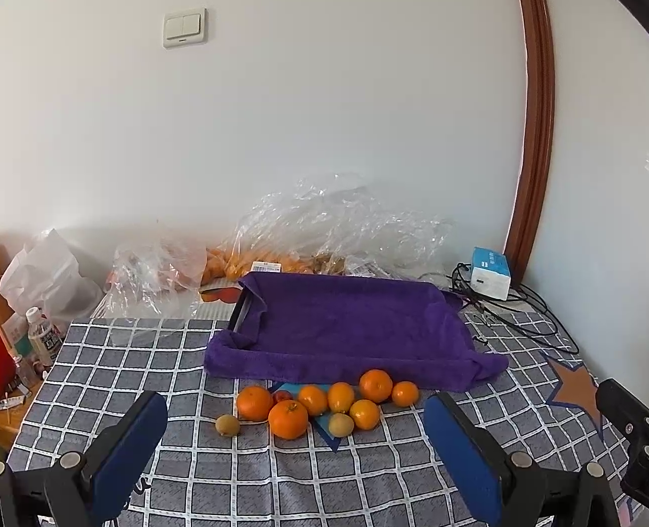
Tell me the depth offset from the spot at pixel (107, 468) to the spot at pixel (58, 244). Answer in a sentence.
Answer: Along the optical axis, the spot at pixel (58, 244) is offset behind the spot at pixel (107, 468) by 16.1 in.
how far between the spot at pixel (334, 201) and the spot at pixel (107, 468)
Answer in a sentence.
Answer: The real-world distance between the spot at pixel (334, 201) and the spot at pixel (107, 468) is approximately 23.5 in.
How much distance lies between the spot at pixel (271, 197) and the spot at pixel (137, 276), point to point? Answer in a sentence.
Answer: In the real scene, the spot at pixel (271, 197) and the spot at pixel (137, 276) are separated by 11.0 in, point to point.
